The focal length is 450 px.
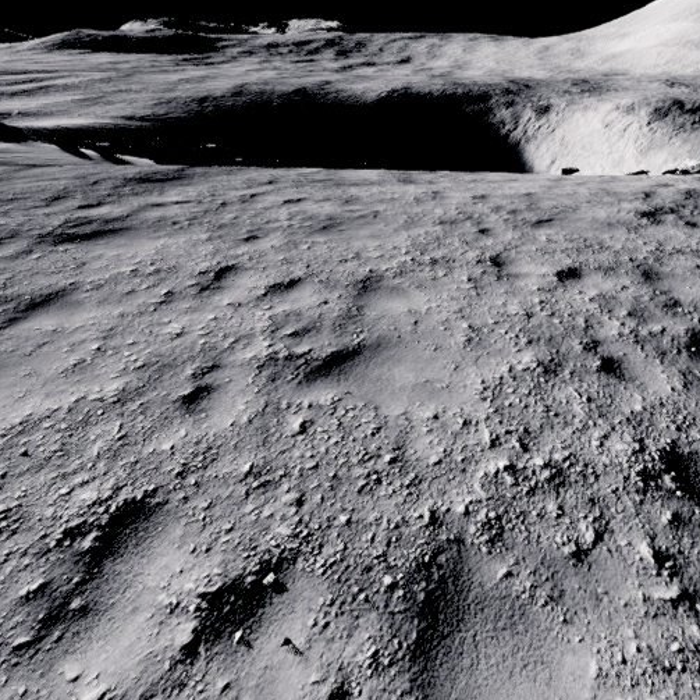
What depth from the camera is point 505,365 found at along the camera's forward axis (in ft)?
14.8

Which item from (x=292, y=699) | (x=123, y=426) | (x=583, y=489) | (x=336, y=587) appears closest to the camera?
(x=292, y=699)

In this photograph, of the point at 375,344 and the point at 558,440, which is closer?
the point at 558,440

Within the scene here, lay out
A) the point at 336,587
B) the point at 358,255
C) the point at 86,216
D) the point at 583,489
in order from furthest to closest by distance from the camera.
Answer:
the point at 86,216
the point at 358,255
the point at 583,489
the point at 336,587

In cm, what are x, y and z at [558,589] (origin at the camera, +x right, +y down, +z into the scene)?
(126, 144, 269)

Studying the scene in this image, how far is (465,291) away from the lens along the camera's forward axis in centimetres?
589

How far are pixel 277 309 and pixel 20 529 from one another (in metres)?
3.21

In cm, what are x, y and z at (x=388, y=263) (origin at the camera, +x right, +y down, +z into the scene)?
(61, -133, 670)

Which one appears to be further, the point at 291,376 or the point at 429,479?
the point at 291,376

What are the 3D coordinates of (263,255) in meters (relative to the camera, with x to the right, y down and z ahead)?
(-1.34, -1.51, 7.04)

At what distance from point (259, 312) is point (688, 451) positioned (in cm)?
455

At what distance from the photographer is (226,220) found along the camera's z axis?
27.8 ft

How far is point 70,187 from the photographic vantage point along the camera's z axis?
10621 millimetres

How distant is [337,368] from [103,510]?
2237 mm

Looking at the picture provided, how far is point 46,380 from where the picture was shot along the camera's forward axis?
4548 millimetres

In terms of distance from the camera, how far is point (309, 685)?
7.83 ft

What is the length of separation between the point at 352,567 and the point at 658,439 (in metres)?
2.74

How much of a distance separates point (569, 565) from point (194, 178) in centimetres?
1171

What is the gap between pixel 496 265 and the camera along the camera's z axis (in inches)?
259

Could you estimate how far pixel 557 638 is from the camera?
248cm

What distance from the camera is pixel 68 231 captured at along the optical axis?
807 cm

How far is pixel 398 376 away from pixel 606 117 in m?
86.7

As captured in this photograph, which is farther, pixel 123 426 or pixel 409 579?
pixel 123 426
